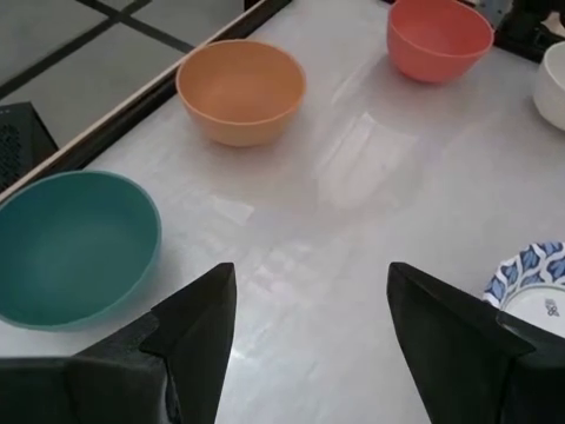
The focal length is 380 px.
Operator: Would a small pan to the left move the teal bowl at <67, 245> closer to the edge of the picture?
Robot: no
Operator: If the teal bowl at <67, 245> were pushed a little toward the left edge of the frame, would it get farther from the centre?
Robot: yes
